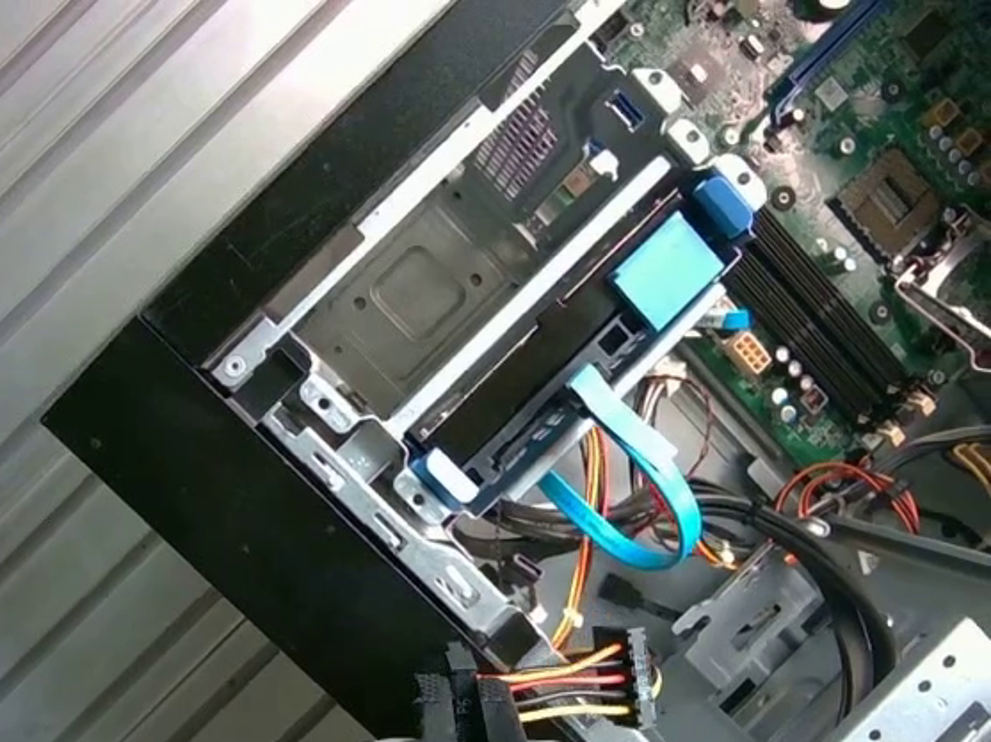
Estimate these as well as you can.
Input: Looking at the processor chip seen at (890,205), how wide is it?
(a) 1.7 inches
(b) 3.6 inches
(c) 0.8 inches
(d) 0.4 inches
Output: (a)
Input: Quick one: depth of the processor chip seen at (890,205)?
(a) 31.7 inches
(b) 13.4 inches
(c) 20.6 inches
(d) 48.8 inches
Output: (b)
